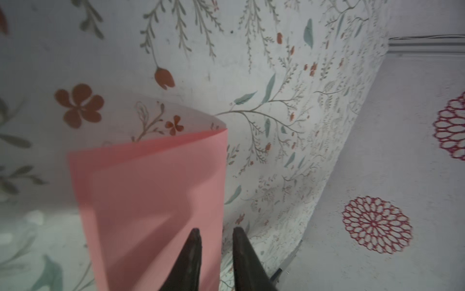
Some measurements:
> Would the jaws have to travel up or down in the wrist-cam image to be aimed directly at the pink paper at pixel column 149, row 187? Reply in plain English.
Up, in its own frame.
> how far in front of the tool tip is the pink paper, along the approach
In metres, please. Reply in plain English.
Roughly 0.015 m ahead of the tips.
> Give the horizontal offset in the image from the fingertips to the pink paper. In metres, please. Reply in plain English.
Best guess: 0.040 m left.
